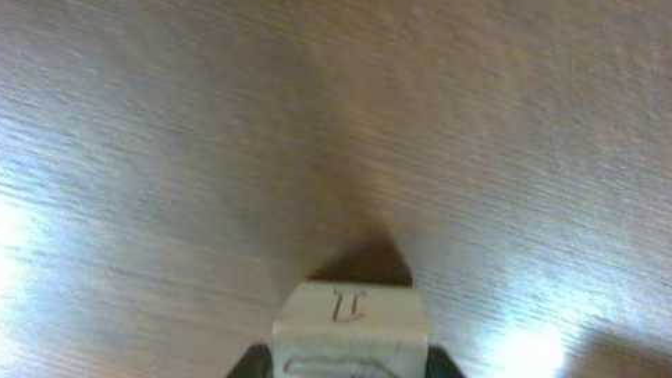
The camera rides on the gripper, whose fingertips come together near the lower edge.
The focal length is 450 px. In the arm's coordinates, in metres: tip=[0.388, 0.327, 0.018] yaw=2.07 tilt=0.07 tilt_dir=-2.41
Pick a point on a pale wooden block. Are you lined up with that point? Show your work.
Pale wooden block: pixel (349, 320)
Where the gripper would land: (344, 369)
Error right in the image ≈ 0.001 m
Error up in the image ≈ 0.014 m
Image right, in the arm's axes = (cos(yaw), sin(yaw)) = (cos(2.07), sin(2.07)) = (-0.479, 0.878)
Image up, in the arm's axes = (-sin(yaw), cos(yaw)) = (-0.878, -0.479)
Move = error right × image right + error up × image up = 0.001 × (-0.479, 0.878) + 0.014 × (-0.878, -0.479) = (-0.013, -0.006) m
Target = tip + move = (0.388, 0.327) + (-0.013, -0.006) = (0.375, 0.321) m
Distance to move = √((-0.013)² + (-0.006)²) = 0.014 m
Lined up (within 0.02 m)? 0.014 < 0.02, so yes
